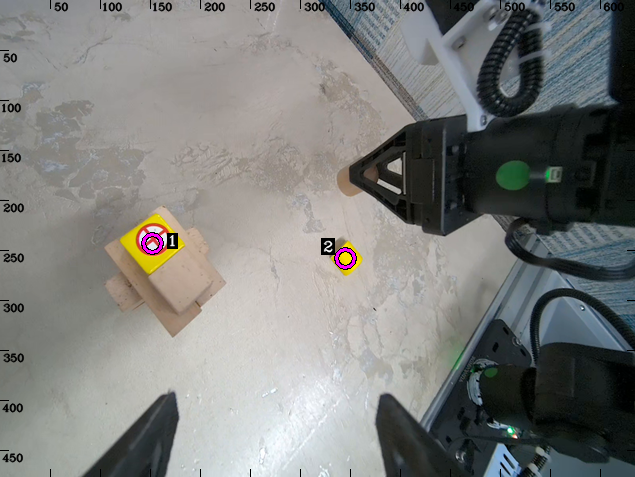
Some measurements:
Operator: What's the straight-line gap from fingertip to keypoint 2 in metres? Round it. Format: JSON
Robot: {"answer_m": 0.26}
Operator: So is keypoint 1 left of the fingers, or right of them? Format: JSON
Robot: {"answer": "left"}
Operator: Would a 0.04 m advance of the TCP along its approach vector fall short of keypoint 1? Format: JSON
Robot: {"answer": true}
